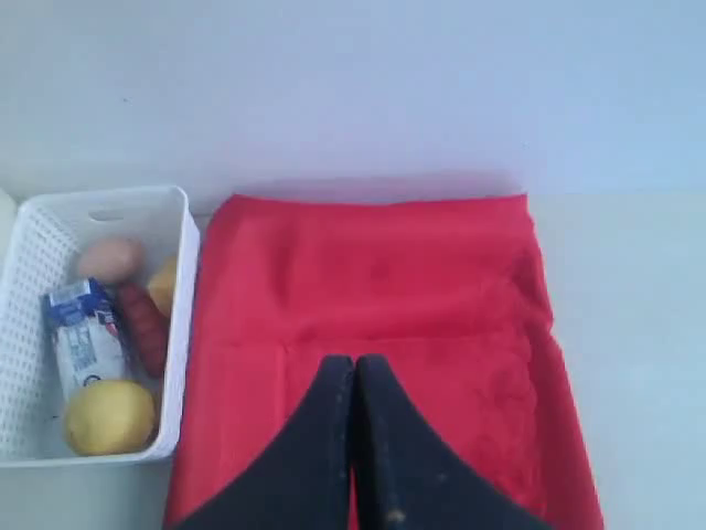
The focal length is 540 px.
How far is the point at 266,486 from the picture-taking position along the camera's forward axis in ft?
0.228

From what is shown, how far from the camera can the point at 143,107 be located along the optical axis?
412mm

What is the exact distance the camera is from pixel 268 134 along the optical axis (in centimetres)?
44.0

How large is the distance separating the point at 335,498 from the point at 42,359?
0.491 m

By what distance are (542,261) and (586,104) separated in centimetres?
14.0

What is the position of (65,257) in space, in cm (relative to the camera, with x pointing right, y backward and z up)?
(-27.1, -52.1, -1.3)

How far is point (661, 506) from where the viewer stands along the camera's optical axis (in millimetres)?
406

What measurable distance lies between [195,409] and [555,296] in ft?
1.044

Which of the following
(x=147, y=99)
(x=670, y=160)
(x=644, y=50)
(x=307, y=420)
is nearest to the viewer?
(x=307, y=420)

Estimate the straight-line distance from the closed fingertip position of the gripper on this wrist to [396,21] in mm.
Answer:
278

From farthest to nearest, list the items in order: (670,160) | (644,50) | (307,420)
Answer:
1. (670,160)
2. (644,50)
3. (307,420)

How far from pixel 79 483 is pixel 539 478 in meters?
0.371

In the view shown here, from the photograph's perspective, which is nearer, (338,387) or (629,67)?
(338,387)

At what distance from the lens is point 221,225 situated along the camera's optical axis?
500 millimetres

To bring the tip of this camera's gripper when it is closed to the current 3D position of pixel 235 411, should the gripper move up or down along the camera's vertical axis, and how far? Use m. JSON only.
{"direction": "down", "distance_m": 0.099}

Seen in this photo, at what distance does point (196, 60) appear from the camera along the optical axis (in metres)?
0.368

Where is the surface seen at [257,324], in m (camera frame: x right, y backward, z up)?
(-0.080, -0.467, -0.069)

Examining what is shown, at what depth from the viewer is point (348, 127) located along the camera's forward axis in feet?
1.420

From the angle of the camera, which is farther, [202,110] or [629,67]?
[202,110]

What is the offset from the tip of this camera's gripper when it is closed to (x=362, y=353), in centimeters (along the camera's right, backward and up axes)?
(0.9, -35.8, -6.3)

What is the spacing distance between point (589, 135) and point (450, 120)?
116 mm

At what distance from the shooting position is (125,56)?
1.201ft

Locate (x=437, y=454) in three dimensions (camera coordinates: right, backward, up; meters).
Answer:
(0.012, -0.078, -0.030)

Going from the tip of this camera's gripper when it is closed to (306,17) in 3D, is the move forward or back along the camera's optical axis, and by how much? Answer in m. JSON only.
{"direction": "forward", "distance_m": 0.215}

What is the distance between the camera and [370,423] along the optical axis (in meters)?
0.088

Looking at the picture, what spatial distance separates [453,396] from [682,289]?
0.222 meters

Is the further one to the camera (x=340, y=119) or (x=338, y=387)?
(x=340, y=119)
